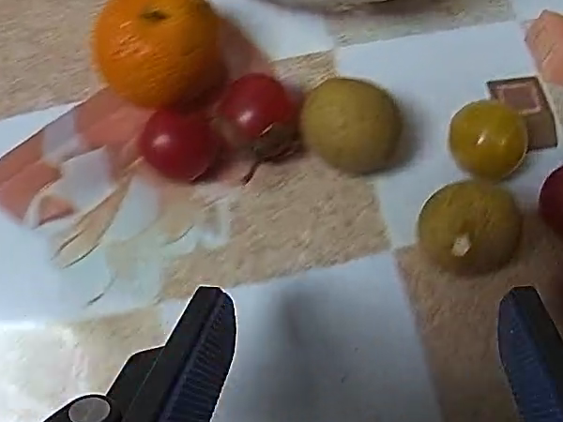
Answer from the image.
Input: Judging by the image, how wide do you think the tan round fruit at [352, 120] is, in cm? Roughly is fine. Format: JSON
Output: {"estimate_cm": 3}
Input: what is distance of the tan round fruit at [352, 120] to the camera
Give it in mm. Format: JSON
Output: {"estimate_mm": 145}
